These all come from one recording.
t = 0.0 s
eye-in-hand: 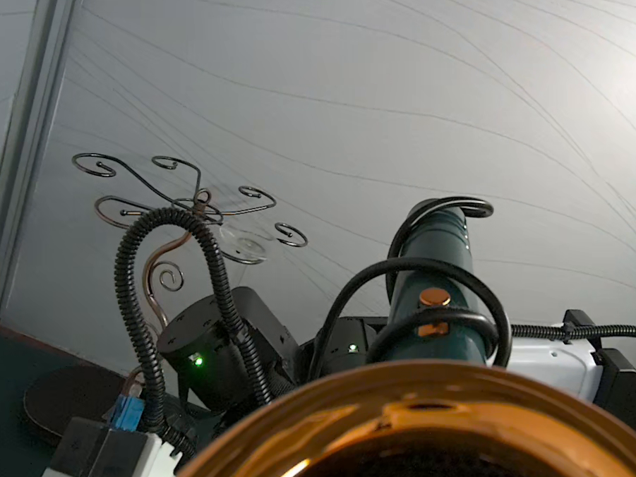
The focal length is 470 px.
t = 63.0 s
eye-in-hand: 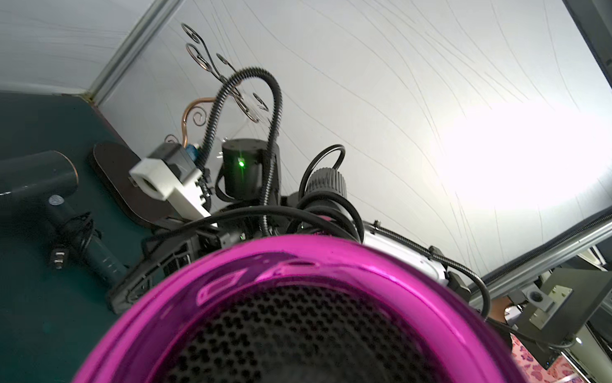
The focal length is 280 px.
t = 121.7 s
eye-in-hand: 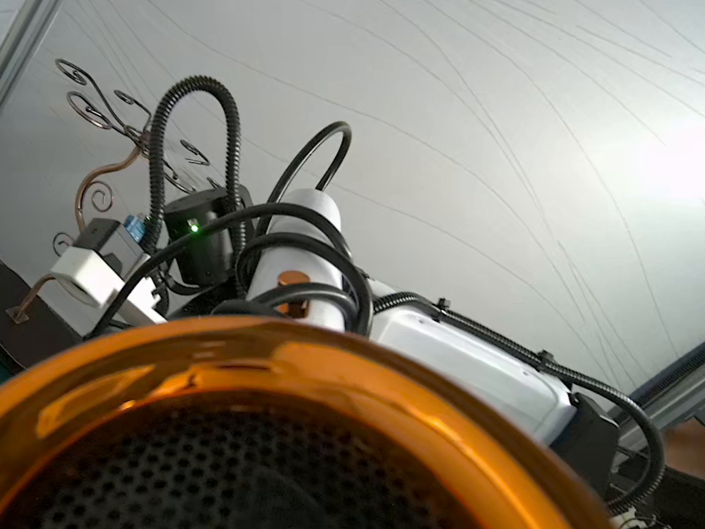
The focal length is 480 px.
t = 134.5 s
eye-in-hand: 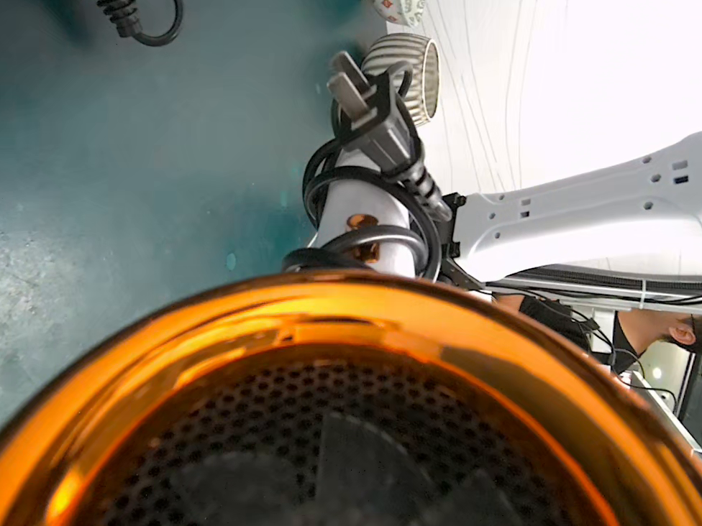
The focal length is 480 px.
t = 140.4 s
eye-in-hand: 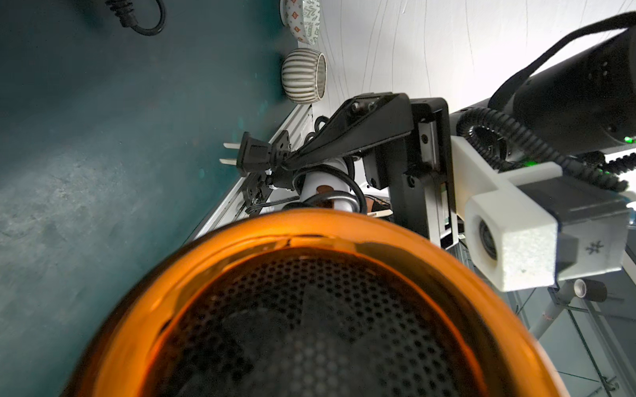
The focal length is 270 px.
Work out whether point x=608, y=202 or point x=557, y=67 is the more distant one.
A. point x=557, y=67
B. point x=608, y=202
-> A
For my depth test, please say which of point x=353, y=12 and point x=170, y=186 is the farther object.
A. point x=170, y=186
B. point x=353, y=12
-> B
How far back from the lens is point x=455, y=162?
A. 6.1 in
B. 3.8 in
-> A
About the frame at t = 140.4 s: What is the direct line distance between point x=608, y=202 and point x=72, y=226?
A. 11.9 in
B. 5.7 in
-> A
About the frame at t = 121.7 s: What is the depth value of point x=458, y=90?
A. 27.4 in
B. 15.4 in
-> A
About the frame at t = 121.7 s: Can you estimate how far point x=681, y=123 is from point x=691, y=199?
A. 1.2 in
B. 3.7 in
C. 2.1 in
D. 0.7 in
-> B
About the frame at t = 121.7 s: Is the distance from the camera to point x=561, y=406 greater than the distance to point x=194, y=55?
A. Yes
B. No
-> B
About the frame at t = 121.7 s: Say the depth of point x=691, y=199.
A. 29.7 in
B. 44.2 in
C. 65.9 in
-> A
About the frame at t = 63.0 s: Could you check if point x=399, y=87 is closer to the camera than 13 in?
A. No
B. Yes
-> A
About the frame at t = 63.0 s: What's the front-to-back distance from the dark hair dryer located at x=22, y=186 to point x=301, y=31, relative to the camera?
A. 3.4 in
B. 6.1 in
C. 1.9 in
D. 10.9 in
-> D
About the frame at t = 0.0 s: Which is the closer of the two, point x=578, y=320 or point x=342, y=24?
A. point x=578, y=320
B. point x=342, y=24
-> A
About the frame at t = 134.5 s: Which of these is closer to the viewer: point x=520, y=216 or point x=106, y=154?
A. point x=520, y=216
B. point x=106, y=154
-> B
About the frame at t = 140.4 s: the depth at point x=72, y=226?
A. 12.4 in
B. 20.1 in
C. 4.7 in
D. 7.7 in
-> D
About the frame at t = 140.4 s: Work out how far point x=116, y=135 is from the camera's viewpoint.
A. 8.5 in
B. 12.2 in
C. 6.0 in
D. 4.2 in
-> A
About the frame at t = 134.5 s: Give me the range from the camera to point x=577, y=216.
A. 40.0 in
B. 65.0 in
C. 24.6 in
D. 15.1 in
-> D
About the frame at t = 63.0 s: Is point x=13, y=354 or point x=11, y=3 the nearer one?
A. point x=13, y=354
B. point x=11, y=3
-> A
